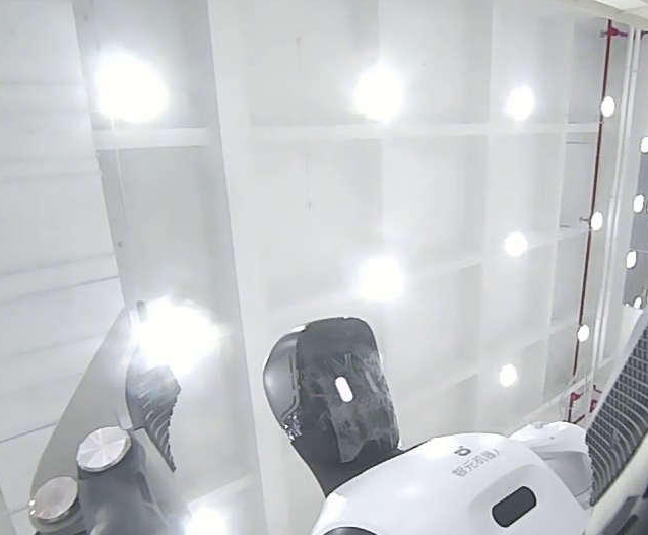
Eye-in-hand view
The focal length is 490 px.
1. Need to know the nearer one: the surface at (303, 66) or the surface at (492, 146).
the surface at (303, 66)
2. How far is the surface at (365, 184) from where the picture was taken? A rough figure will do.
~14 ft
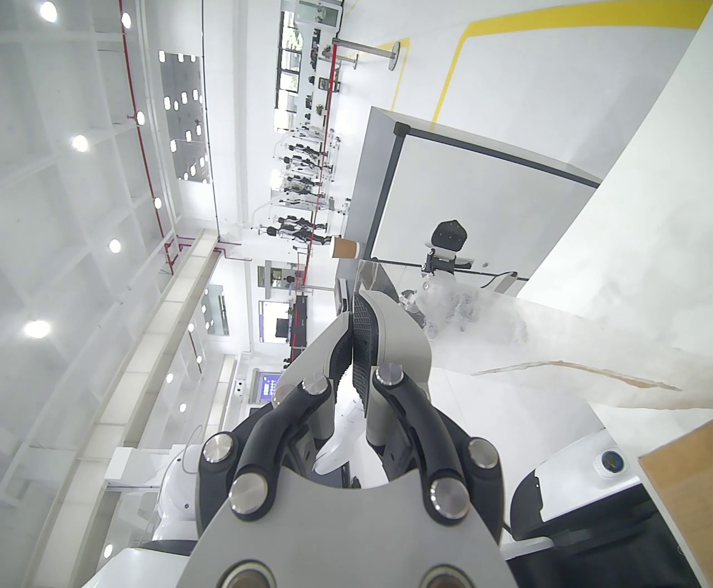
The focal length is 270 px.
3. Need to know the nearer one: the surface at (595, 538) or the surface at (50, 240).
the surface at (595, 538)
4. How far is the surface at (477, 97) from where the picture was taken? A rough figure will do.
~6 ft
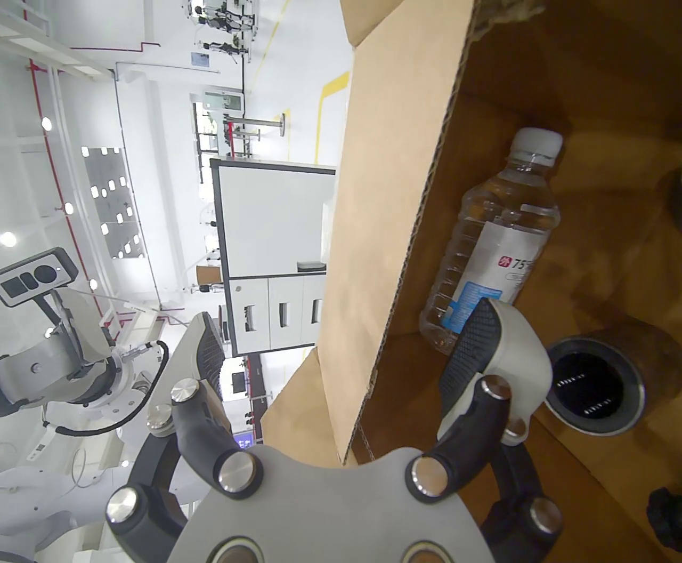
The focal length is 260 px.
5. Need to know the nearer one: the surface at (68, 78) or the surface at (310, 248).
the surface at (310, 248)
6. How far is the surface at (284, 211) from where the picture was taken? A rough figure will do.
~3 ft
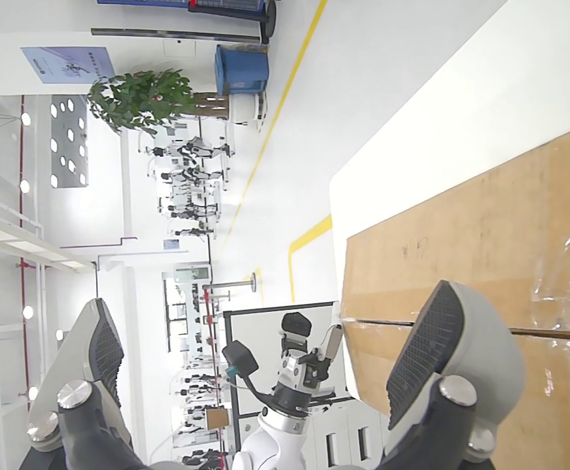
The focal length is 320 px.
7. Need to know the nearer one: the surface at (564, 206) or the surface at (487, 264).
the surface at (564, 206)
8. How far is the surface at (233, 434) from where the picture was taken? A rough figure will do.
~3 ft
